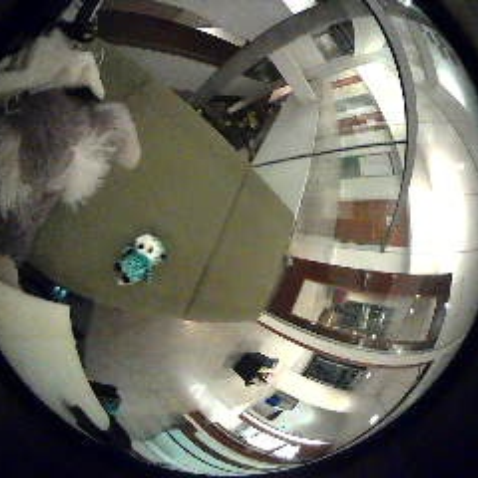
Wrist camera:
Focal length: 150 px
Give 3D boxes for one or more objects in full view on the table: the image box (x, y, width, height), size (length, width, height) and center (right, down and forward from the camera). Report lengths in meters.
small panda toy: [114, 233, 53, 52], [0.162, 0.111, 0.093], [-0.266, 0.075, 0.378] m

